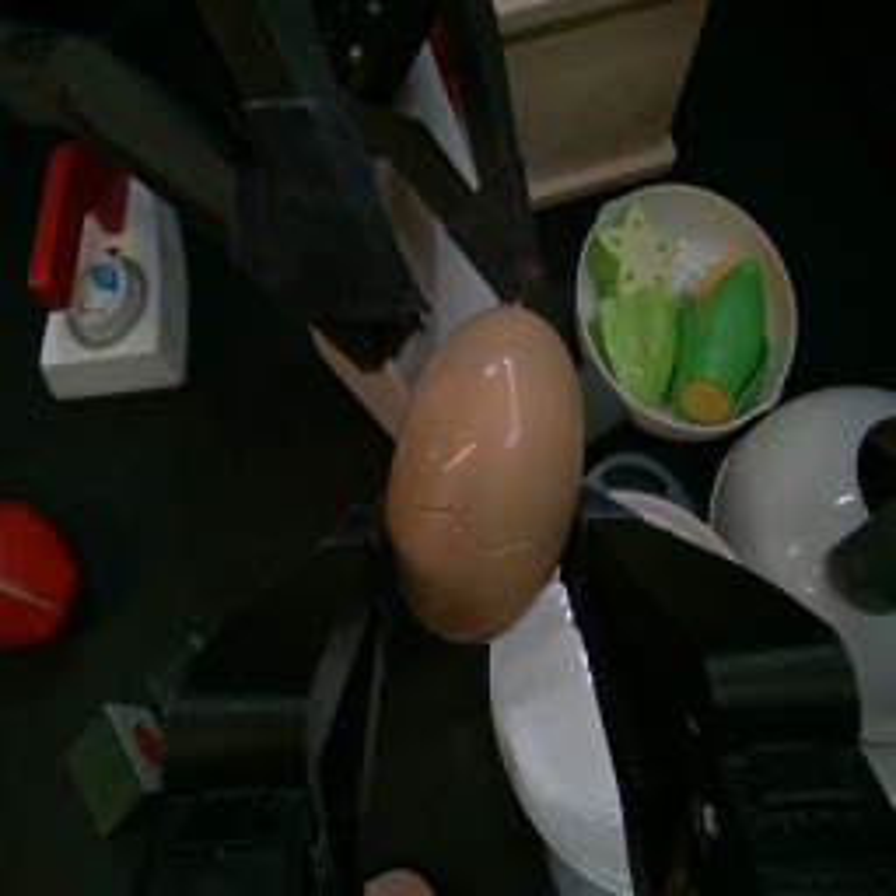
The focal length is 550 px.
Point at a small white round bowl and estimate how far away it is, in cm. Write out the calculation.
Position in the image: (708, 229)
Edge pixels: (579, 311), (796, 311)
Span in pixels = 796 - 579 = 217 px
Real span ≈ 11.0 cm
Distance = focal length * real span / span in pixels = 550 * 11.0 / 217 = 27.9 cm
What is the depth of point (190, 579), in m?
0.284
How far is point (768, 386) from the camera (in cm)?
27.5
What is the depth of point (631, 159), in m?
0.336
